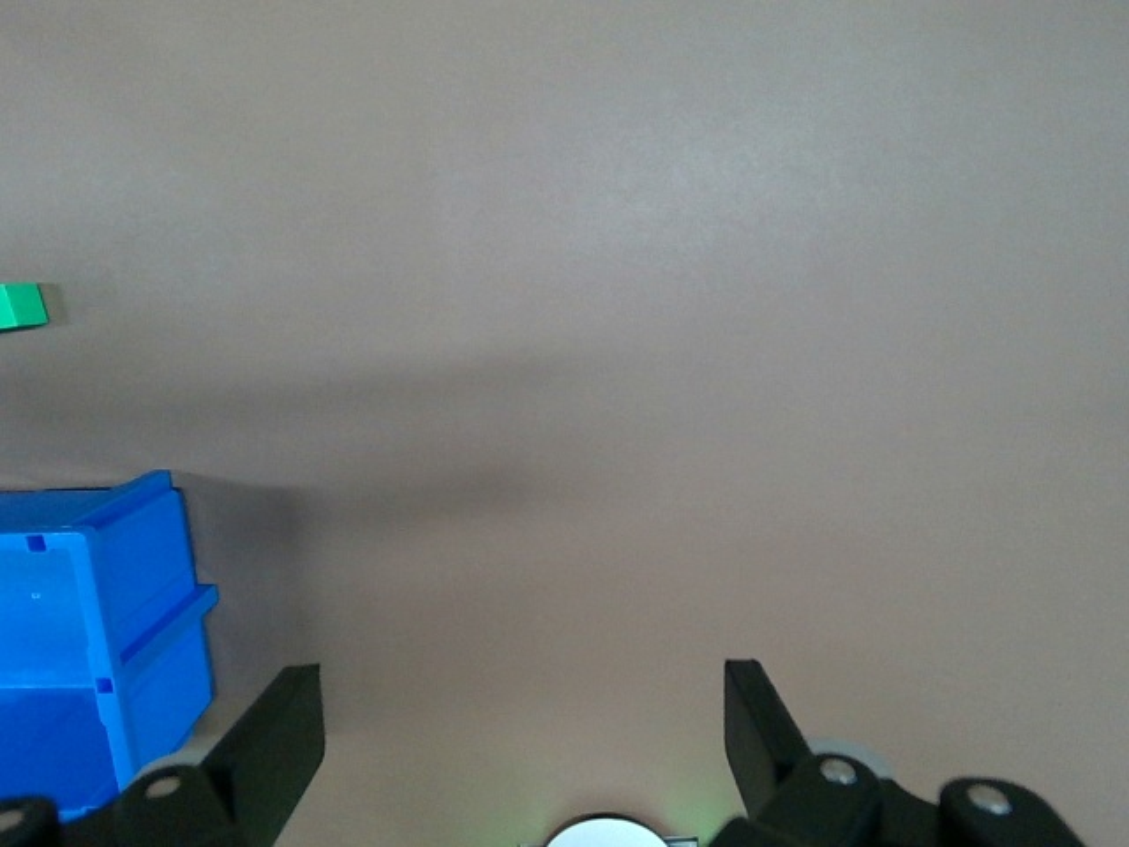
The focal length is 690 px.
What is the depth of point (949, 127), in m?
0.533
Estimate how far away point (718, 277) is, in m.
0.567
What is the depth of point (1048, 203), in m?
0.544
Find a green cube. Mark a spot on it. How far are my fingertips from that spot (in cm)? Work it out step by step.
Where the fingertips would meet: pixel (523, 674), depth ≈ 16.4 cm
Green cube: pixel (22, 300), depth ≈ 56.5 cm
Ahead = object depth − fingertip depth = 56.5 − 16.4 = 40.1 cm
Right of the fingertips ≈ -44.6 cm
Down from the fingertips ≈ -16.5 cm
Straight-line distance = √(ahead² + right² + down²) = √(40.1² + (-44.6)² + (-16.5)²) = 62.2 cm
